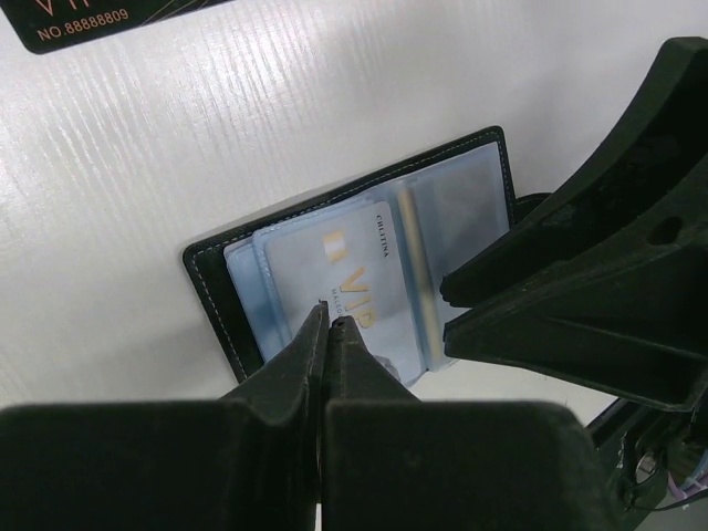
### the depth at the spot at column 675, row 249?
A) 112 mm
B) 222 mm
A) 112 mm

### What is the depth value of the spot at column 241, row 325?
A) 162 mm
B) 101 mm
A) 162 mm

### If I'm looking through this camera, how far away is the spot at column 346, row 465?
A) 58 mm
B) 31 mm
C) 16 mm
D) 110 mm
B) 31 mm

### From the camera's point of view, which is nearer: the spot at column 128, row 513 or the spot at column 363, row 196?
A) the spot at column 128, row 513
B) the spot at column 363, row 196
A) the spot at column 128, row 513

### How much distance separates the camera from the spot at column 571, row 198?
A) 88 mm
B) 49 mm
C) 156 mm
C) 156 mm

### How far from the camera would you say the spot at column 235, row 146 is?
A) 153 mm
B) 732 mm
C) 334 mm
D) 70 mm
A) 153 mm

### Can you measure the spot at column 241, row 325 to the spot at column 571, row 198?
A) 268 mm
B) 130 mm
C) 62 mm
B) 130 mm

